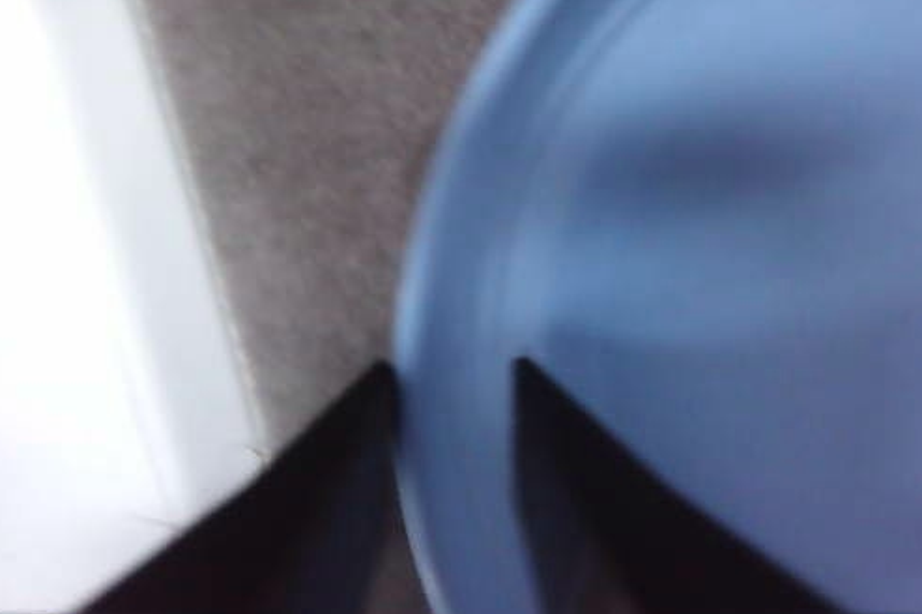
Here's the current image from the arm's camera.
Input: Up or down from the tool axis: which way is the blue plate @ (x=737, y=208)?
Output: up
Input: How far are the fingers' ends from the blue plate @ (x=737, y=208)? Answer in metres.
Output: 0.053
